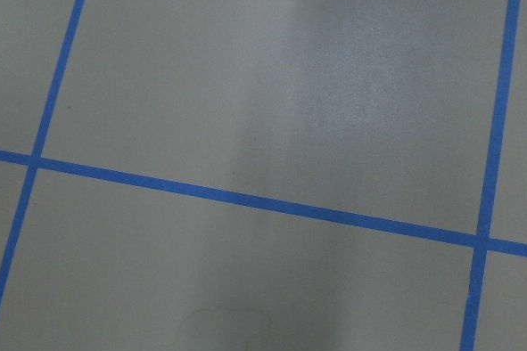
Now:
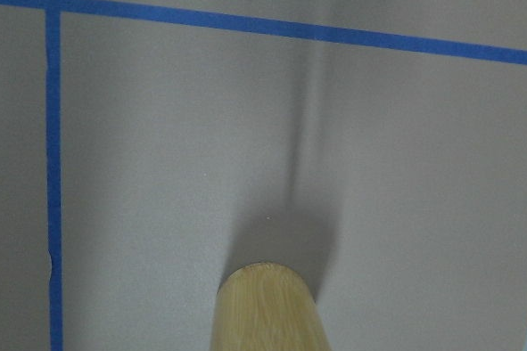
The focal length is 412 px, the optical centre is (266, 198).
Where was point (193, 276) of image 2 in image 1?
out of view
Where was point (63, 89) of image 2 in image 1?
[481, 317]
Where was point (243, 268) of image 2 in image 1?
out of view
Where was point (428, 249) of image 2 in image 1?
out of view
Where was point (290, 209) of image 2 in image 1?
out of view
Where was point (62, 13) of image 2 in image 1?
[489, 252]
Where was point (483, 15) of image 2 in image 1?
out of view
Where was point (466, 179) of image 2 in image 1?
out of view
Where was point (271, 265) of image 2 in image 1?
out of view
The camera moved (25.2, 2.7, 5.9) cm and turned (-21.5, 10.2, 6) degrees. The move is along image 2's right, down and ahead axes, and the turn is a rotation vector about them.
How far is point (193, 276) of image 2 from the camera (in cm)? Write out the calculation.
In image 1: out of view, so can't triangulate
Depth ~ 33.1 cm
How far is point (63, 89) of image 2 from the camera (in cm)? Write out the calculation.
In image 1: (481, 317)
Lens distortion: small
With the camera's turn undone = (481, 317) rotated by (21.5, -10.2, -6) degrees = (393, 139)
Shift in x = 393 - 63 = 330 px
Pixels from centre = 393 - 266 = 127 px
Depth = (focal length * move right - pixels from centre * move ahead) / shift = (412 * 25.2 - 127 * 5.9) / 330 = (10382.4 - 749.3) / 330 = 9633.1 / 330 = 29.2 cm
